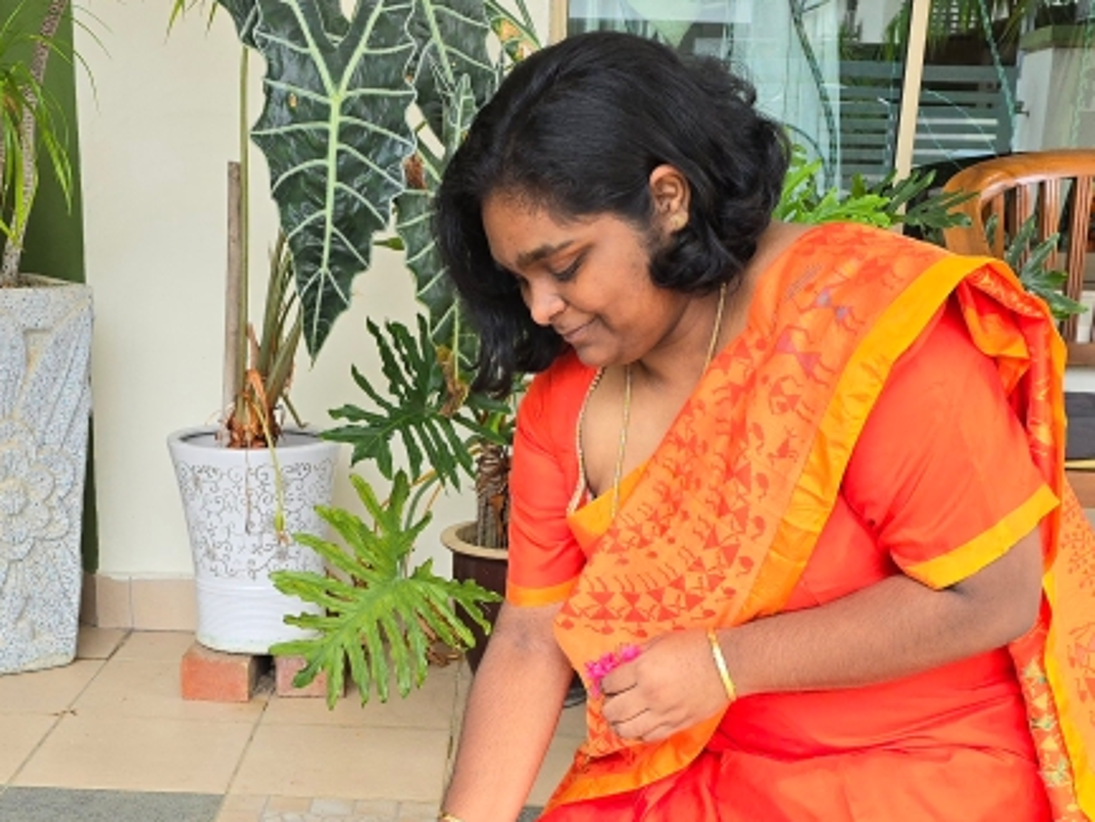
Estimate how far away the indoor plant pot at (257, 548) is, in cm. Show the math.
Endpoints: (214, 431), (214, 650)
Real size ≈ 35.1 cm
Size in the image = 650 − 431 = 219 px
Focal length ≈ 1560 px
Depth = focal length × real size / size in the image = 1560 × 35.1 / 219 = 250.0 cm
